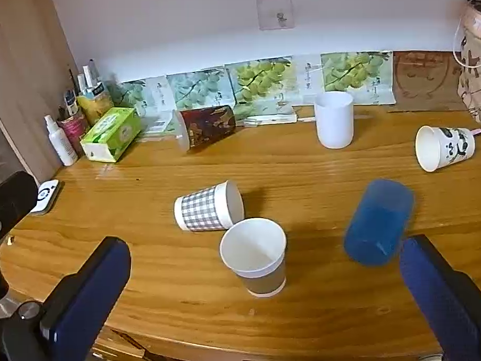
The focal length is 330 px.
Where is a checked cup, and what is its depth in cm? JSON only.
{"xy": [208, 205], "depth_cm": 42.9}
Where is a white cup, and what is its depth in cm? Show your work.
Location: (334, 120)
Endpoints: (332, 91), (335, 149)
Size in the image = √((335 − 332)² + (149 − 91)²) = 58 px
Actual size ≈ 10.2 cm
Distance from the camera = focal length × actual size / size in the image = 330 × 10.2 / 58 = 58.0 cm
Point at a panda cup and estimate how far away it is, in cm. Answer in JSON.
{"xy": [444, 146], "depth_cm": 43.9}
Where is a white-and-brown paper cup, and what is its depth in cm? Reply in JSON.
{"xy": [255, 255], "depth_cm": 34.9}
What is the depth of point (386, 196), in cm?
38.5
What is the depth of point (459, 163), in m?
0.48
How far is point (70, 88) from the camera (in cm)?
73.1
